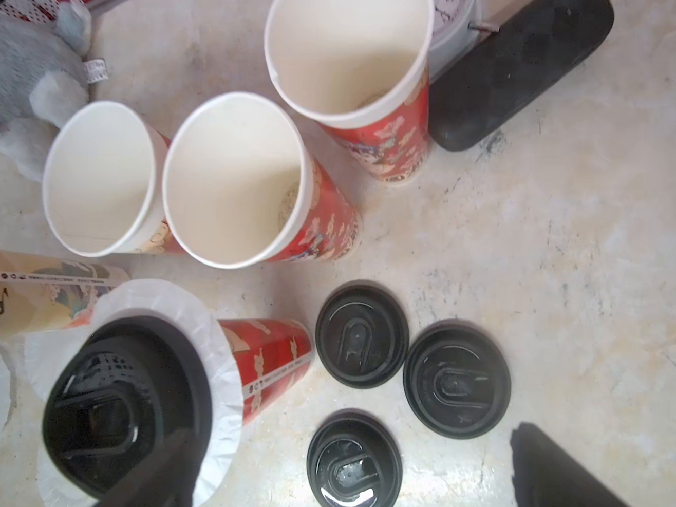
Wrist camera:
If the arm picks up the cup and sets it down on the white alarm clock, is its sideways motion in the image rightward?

Yes.

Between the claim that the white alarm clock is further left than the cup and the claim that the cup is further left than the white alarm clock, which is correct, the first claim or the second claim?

The second claim.

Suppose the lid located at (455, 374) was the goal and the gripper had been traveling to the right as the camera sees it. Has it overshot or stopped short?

Stopped short.

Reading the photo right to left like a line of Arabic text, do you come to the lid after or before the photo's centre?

Before.

